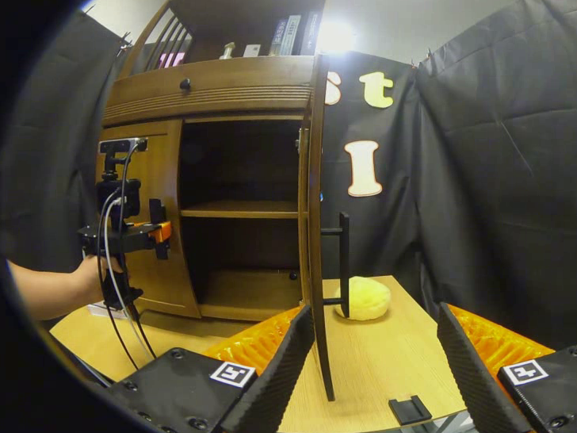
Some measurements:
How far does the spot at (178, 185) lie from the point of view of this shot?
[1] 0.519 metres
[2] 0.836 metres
1
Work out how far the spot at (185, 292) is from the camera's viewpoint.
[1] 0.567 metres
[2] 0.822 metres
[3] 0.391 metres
1
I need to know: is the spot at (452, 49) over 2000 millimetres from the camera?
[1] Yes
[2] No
2
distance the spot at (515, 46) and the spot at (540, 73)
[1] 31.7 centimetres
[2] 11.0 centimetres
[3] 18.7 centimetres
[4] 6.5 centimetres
3
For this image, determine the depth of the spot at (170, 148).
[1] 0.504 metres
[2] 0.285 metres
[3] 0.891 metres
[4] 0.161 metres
1
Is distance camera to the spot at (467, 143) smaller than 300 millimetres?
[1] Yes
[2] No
2
